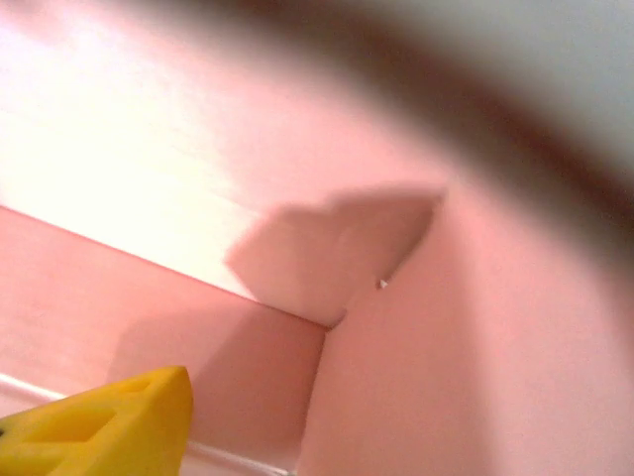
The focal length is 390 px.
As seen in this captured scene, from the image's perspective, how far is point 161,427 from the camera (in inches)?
3.04

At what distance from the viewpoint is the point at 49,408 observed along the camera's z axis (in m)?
0.07

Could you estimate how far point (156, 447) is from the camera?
74 mm

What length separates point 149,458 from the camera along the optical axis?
0.07 meters

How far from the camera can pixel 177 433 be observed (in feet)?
0.28

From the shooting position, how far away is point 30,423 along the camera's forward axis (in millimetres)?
66

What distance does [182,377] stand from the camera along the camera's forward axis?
0.09m

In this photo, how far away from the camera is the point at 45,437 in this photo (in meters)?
0.07

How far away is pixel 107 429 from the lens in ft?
0.21
